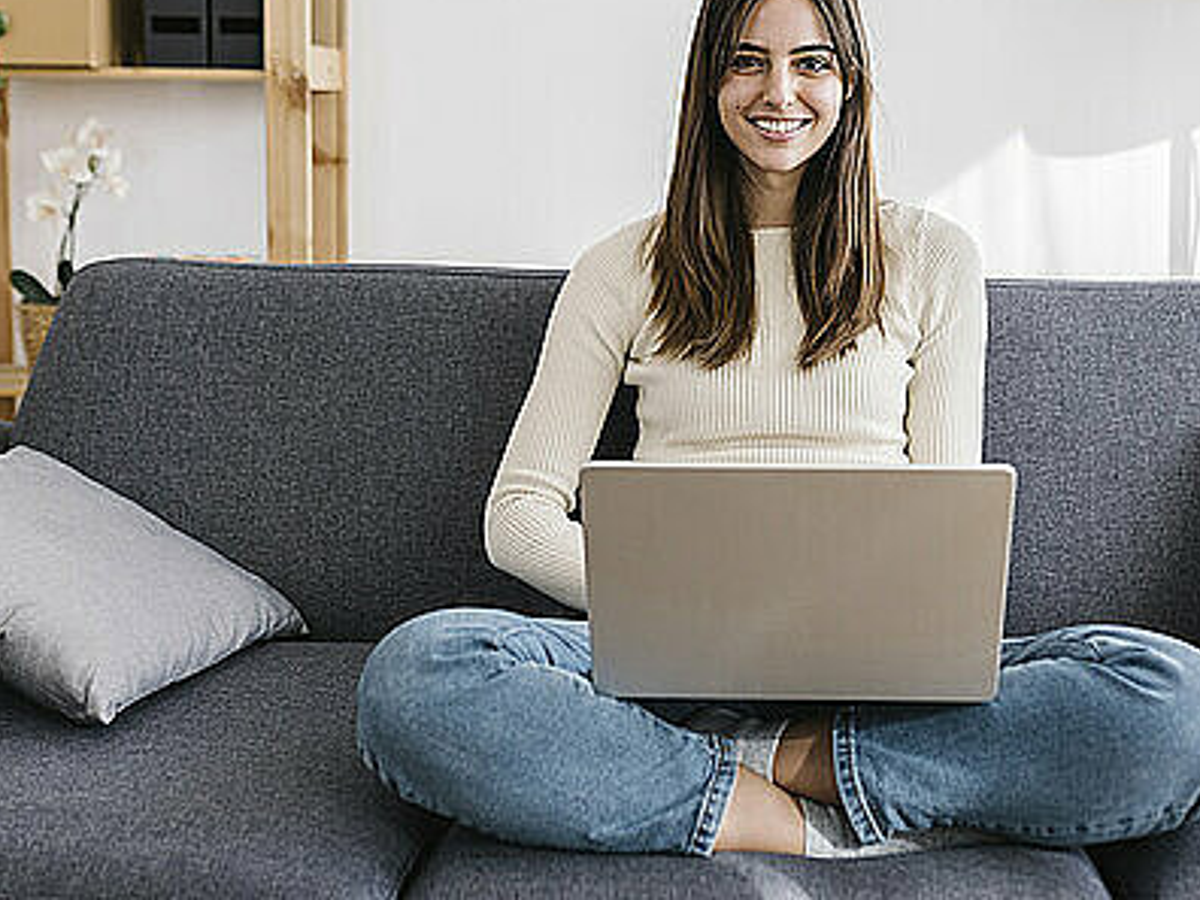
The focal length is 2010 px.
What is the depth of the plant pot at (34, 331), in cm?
338.1
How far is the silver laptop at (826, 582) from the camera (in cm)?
159.5
